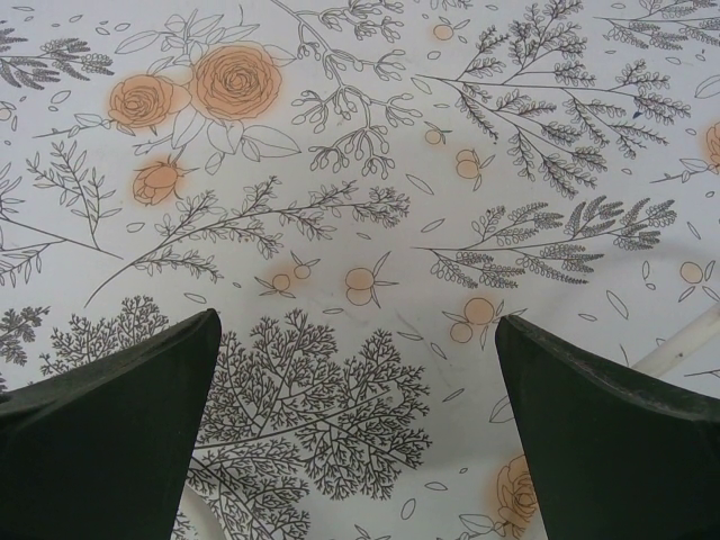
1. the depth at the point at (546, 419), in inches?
4.3 inches.
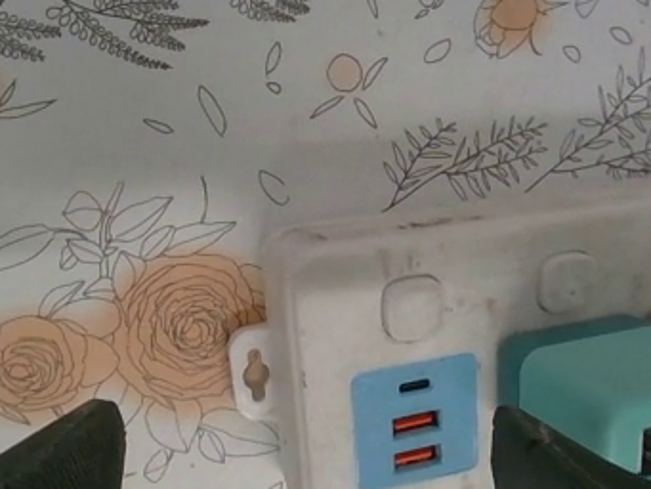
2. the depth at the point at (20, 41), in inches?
6.8 inches.
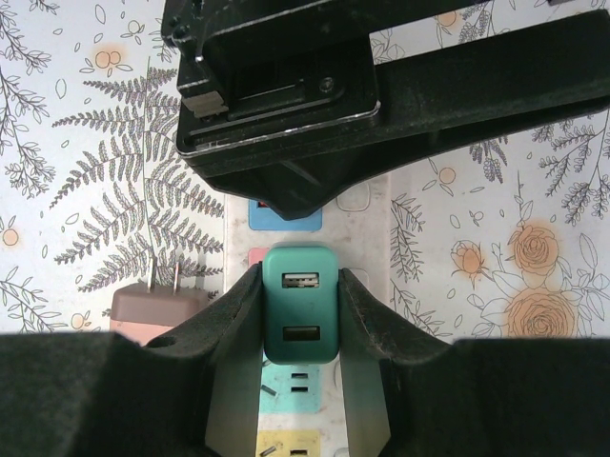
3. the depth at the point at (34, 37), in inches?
7.8 inches.
